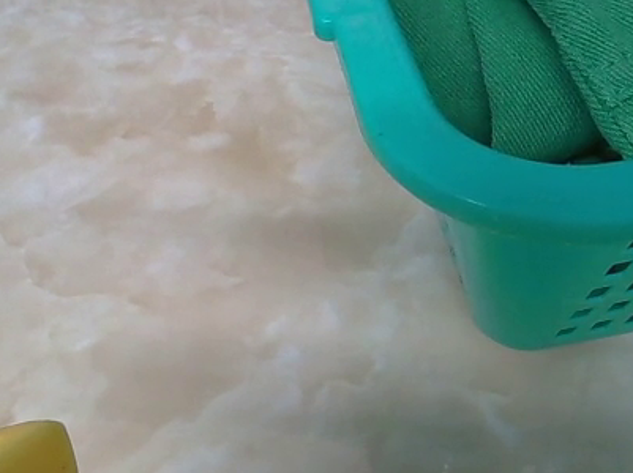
[request] Guess how far the spot at pixel (171, 115) is from the lens.
[reply] 27.9 cm
[request] How far from the spot at pixel (272, 439) is the spot at pixel (423, 142)?
[reply] 11.2 cm
[request] Please determine how far apart the spot at pixel (505, 210) and the spot at pixel (389, 287) are.
[reply] 12.2 cm
[request] Depth-wise, which is further back, the spot at pixel (505, 210) or the spot at pixel (479, 79)?
[reply] The spot at pixel (479, 79)
[request] The spot at pixel (389, 287) is less than 9 cm from camera, true?
[reply] No
[request] How far from the camera would you say the spot at pixel (423, 142) is?
[reply] 9.7 cm
[request] Depth to the spot at pixel (245, 372), please.
[reply] 19.2 cm
[request] What's the range from the camera to the spot at pixel (272, 439)?
[reply] 17.8 cm
